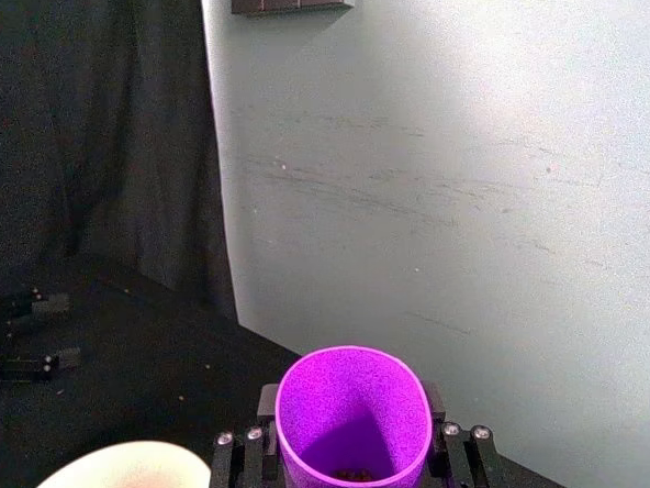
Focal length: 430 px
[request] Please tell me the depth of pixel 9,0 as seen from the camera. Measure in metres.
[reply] 0.678
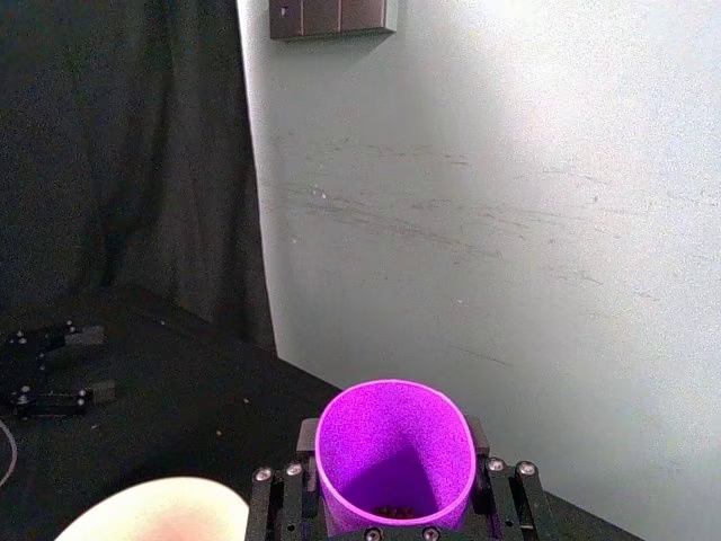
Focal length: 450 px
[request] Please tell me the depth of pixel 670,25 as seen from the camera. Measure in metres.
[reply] 0.515
